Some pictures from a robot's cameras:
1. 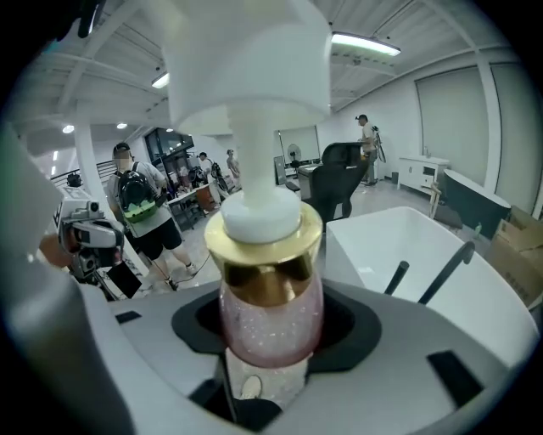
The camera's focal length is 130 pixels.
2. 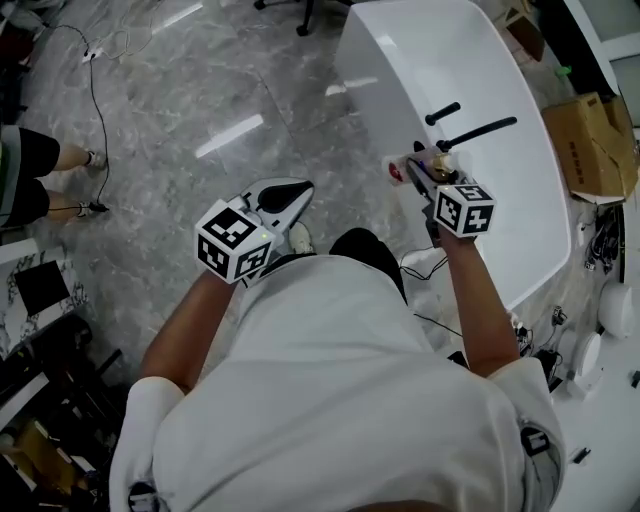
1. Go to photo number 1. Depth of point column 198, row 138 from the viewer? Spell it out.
Four thousand seven hundred ninety-seven millimetres
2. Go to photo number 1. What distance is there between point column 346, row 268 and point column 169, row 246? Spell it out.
One thousand seven hundred sixty millimetres
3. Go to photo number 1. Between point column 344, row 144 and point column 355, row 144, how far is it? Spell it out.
Seventy-three millimetres
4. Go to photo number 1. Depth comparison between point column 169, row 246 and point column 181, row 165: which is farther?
Point column 181, row 165
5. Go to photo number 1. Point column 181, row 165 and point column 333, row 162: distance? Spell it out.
Seven thousand twenty-five millimetres
